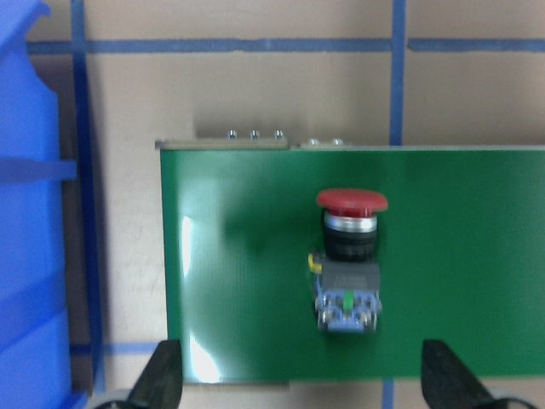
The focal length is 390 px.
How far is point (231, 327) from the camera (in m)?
0.256
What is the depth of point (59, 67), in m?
0.303
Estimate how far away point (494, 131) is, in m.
0.312
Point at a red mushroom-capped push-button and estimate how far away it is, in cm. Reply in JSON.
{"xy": [341, 202], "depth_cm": 23.4}
